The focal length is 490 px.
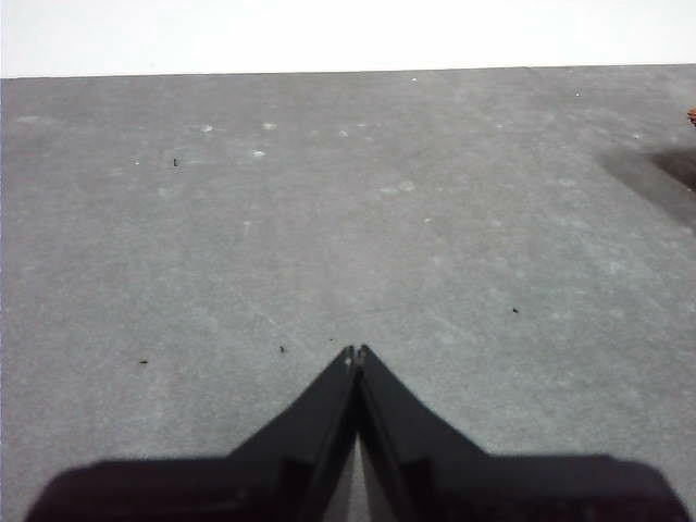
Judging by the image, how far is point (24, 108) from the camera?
21.54 inches

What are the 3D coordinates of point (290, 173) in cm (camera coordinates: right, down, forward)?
(-6.0, -8.1, 45.1)

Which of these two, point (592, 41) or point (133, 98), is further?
point (592, 41)

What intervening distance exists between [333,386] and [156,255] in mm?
273

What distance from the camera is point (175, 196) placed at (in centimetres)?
40.6

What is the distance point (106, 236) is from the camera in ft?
1.166

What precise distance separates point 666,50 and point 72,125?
2.928 feet

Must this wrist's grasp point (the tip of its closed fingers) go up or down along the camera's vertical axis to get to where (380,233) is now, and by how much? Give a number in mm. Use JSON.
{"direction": "up", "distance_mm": 49}

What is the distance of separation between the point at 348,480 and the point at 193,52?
67.0 centimetres

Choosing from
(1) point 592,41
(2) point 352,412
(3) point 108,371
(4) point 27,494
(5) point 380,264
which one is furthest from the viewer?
(1) point 592,41

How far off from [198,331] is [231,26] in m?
0.515

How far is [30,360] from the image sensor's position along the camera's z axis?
26.2cm

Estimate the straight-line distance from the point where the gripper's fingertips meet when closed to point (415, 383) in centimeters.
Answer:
13.8

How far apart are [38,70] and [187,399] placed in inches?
23.17

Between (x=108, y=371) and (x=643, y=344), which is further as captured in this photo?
(x=643, y=344)

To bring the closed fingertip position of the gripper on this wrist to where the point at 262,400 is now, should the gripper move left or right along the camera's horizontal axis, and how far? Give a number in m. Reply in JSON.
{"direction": "left", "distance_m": 0.047}

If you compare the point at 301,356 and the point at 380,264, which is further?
the point at 380,264

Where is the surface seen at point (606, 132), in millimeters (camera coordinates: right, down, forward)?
(285, -148, 566)

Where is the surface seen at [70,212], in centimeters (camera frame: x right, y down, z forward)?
(-21.8, -3.8, 37.9)

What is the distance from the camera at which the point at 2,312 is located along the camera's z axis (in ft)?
0.949

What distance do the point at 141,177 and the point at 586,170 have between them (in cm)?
41.4

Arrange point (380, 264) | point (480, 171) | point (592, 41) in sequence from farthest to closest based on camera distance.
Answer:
point (592, 41) → point (480, 171) → point (380, 264)

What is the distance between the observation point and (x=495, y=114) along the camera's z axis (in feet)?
1.963

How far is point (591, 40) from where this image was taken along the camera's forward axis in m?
0.783

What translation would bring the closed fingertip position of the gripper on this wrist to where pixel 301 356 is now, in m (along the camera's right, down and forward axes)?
(-0.030, 0.025, 0.140)

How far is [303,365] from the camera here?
267 mm

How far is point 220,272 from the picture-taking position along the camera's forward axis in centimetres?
32.9
